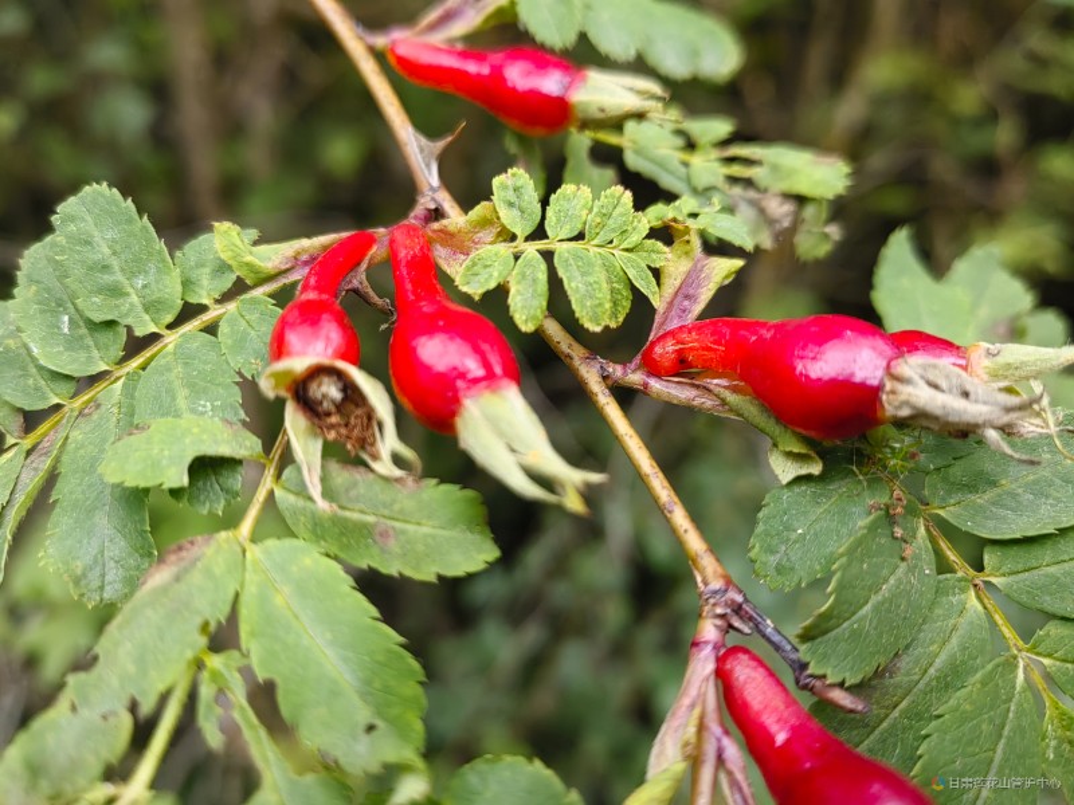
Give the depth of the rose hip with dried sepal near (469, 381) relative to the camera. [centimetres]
12.4 centimetres
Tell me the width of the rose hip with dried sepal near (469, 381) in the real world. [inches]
0.4 inches
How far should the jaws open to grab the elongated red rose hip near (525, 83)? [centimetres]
1.0 centimetres
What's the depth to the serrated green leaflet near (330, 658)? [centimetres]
12.5 centimetres
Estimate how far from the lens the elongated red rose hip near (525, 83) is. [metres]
0.163 metres
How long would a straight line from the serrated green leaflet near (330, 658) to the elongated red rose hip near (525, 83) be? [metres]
0.075 metres
